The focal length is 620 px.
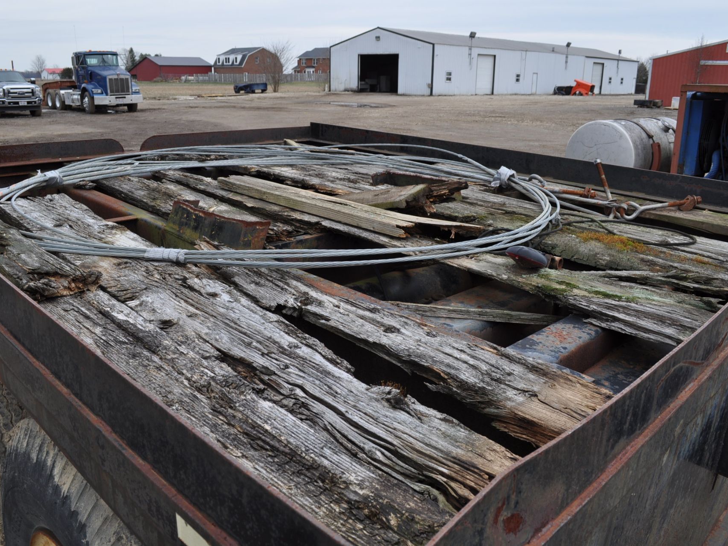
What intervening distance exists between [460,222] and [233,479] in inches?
89.2

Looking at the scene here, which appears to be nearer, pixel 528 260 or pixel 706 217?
pixel 528 260

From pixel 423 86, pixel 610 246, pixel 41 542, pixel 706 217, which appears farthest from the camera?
pixel 423 86

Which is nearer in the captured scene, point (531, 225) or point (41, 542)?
point (41, 542)

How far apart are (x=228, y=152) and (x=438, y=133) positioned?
12434 mm

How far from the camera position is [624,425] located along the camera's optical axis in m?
1.43

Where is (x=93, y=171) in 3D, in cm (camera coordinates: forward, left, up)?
(405, 178, 67)

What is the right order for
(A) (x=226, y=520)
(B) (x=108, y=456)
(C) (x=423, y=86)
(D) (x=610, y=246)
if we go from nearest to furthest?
(A) (x=226, y=520) → (B) (x=108, y=456) → (D) (x=610, y=246) → (C) (x=423, y=86)

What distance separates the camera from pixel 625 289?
2415 millimetres

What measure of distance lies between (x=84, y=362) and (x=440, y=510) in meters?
0.98

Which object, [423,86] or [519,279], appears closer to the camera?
[519,279]

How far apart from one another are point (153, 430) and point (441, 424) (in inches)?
27.0

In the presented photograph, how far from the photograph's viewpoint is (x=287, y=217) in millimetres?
3237

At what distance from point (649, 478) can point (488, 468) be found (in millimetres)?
602

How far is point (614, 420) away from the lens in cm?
137

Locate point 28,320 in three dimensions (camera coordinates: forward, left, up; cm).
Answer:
(190, 104, -15)

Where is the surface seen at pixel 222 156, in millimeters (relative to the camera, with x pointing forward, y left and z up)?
(4977, 1136, 934)

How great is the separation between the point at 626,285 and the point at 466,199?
1.48 meters

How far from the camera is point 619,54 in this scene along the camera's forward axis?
6354 centimetres

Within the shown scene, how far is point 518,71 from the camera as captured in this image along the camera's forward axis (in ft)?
145

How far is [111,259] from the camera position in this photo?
2.63 m

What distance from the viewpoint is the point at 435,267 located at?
2833mm

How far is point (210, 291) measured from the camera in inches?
90.8
